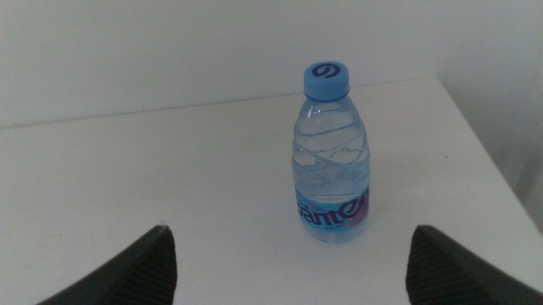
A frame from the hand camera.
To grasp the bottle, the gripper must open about 5.9 cm.
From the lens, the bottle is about 28.3 cm away.
